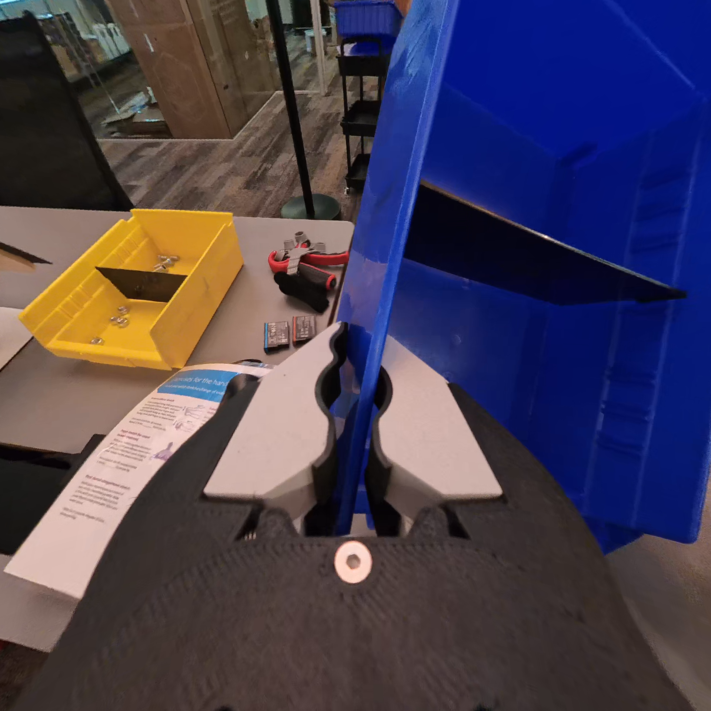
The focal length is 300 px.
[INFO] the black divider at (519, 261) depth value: 175 millimeters
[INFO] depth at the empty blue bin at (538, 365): 244 millimeters
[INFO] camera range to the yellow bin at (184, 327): 460 millimeters
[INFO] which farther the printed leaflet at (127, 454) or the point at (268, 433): the printed leaflet at (127, 454)
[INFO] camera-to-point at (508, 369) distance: 232 millimeters
